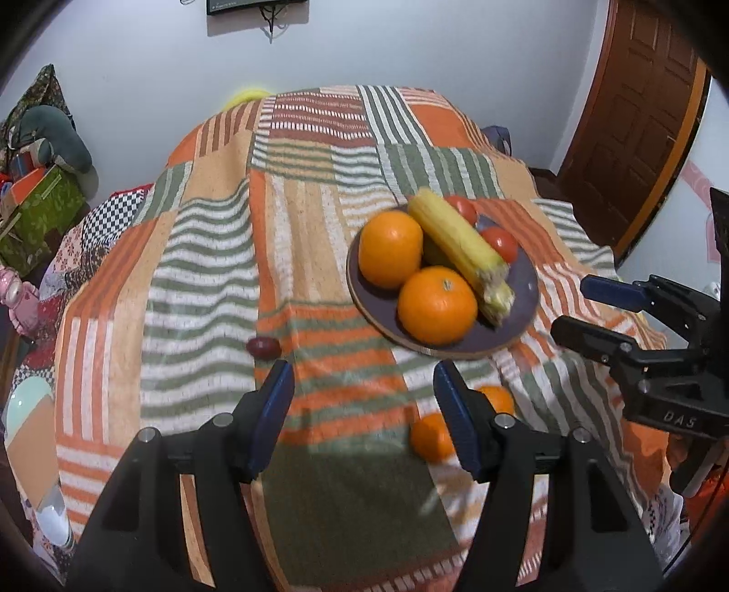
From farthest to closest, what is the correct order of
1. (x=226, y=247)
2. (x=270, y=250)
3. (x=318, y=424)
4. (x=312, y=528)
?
(x=226, y=247) → (x=270, y=250) → (x=318, y=424) → (x=312, y=528)

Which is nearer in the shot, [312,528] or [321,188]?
[312,528]

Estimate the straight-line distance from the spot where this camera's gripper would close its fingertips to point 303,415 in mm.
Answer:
86

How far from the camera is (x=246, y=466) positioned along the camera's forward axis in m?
0.063

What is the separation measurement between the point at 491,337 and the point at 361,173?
29.3 centimetres

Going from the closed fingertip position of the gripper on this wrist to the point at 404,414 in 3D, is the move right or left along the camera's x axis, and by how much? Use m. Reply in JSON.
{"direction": "right", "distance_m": 0.027}

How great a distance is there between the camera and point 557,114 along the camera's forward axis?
1330 mm

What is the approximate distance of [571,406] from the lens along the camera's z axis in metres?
0.177

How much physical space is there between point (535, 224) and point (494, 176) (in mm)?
163

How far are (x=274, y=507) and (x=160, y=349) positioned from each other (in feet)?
0.554

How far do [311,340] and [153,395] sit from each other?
0.497ft

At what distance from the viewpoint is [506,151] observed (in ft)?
4.006

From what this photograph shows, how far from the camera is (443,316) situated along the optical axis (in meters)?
0.196

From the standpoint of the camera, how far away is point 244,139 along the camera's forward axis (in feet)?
1.095

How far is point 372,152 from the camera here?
41.2 cm

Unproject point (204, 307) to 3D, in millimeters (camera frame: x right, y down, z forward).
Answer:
(-153, 13, 234)

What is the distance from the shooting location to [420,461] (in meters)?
0.158

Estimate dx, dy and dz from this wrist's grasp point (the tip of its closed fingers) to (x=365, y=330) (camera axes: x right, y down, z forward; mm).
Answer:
(0, -5, 95)

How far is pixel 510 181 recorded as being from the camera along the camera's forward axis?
454 mm

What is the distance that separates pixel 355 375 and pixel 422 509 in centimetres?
10.7

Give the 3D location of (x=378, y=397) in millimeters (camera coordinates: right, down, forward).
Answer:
(9, 73, 188)

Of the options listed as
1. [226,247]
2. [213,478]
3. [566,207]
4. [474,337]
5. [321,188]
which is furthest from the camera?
[566,207]

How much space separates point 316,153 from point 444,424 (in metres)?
0.381

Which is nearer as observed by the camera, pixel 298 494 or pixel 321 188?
pixel 298 494

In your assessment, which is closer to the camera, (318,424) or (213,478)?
(213,478)

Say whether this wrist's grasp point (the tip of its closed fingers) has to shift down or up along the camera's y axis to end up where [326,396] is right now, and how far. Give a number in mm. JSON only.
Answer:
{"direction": "down", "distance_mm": 39}

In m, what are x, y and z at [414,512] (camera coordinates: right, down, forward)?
(0.031, 0.136, 0.134)
